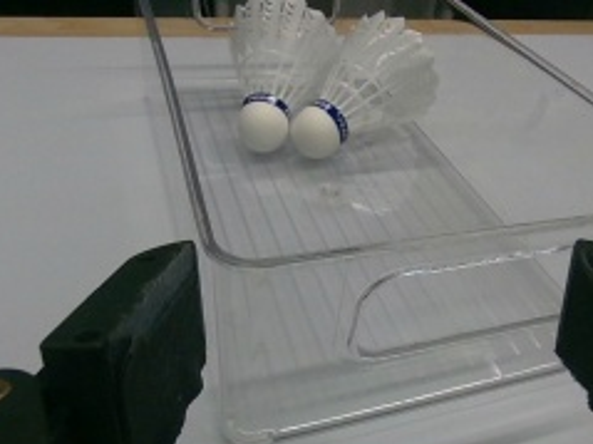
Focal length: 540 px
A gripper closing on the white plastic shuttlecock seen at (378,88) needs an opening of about 49 mm.
